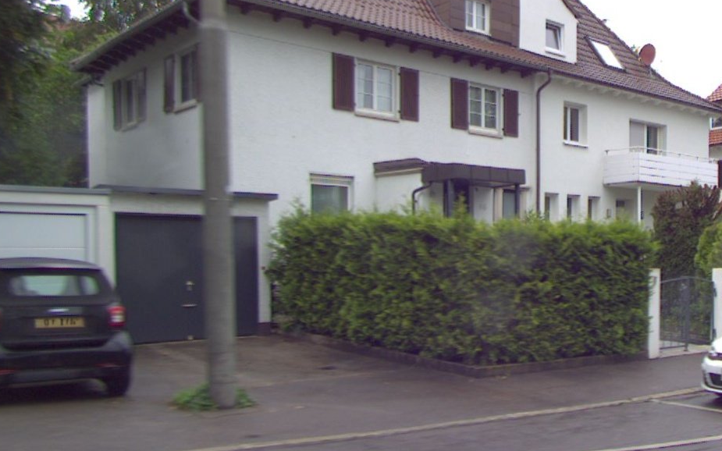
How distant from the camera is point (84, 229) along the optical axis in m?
13.1

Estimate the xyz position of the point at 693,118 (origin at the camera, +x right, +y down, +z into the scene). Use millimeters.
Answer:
(12375, -3949, 27336)

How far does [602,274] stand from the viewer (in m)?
12.1

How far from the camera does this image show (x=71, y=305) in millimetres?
9523

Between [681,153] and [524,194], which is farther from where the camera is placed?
[681,153]

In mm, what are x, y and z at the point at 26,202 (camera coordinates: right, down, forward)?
(-4840, -290, 12723)

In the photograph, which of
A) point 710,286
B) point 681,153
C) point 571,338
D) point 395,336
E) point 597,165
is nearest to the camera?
point 571,338

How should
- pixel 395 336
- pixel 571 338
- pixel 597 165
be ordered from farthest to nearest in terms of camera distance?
pixel 597 165
pixel 395 336
pixel 571 338

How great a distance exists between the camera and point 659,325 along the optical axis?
15.5 metres

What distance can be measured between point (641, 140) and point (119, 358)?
18.3 meters

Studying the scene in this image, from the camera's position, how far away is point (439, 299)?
11833 mm

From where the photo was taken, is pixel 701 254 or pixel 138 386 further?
pixel 701 254

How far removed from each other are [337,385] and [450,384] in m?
2.08

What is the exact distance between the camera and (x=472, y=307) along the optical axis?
10993 mm

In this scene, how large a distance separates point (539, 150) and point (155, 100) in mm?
10533

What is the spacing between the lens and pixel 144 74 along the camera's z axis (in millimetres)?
21571

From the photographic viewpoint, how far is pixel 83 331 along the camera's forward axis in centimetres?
954

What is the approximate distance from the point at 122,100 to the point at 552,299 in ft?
51.5

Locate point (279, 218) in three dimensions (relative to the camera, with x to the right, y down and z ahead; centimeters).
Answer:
(-147, -13, 1530)

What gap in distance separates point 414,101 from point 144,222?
8.37 m

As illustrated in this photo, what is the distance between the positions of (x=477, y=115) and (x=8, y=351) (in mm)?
15150

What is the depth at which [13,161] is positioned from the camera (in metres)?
19.7

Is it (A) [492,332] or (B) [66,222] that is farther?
(B) [66,222]
